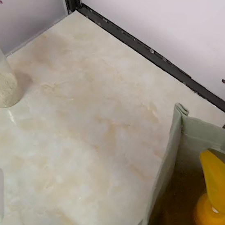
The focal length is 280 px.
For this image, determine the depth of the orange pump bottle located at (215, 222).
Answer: About 23.5 cm.
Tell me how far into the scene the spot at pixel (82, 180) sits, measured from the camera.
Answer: About 50.8 cm.
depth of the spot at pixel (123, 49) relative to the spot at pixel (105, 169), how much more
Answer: About 15.7 cm.
